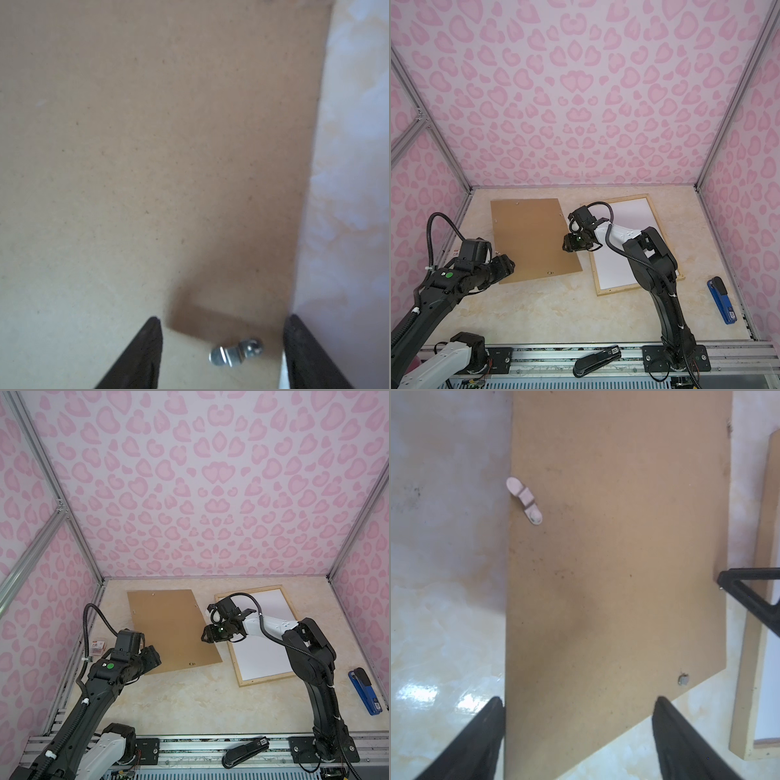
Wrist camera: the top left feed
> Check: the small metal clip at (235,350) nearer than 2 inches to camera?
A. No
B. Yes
A
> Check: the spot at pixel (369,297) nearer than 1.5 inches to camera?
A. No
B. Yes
A
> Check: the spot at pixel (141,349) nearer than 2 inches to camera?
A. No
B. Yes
A
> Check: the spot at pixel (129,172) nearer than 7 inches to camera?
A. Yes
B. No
A
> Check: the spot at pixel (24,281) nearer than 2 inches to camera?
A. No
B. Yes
A
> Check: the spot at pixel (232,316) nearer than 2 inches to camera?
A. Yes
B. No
B
